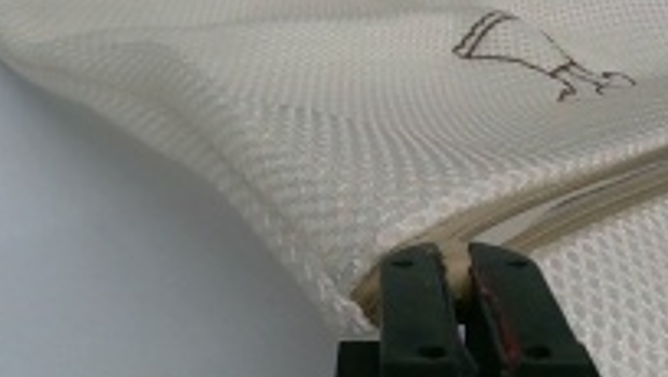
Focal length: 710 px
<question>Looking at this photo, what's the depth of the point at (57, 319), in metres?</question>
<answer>~0.210 m</answer>
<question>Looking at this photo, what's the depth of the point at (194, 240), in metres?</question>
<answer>~0.239 m</answer>
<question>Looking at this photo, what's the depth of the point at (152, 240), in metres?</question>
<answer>~0.237 m</answer>
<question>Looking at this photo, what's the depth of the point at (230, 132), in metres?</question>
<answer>~0.169 m</answer>
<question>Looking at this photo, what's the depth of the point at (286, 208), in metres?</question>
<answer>~0.149 m</answer>
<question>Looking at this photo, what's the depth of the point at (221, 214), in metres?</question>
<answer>~0.248 m</answer>
